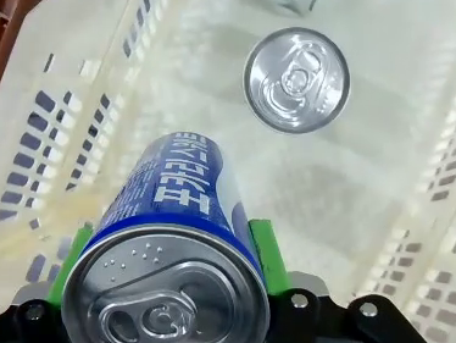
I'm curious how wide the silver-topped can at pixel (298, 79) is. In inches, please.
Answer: ~2.0 inches.
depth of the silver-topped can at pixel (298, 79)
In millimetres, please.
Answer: ~203 millimetres.
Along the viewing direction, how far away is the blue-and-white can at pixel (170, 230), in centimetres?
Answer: ~10.0 centimetres.
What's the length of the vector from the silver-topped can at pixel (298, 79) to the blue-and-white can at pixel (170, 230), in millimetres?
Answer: ~127 millimetres.
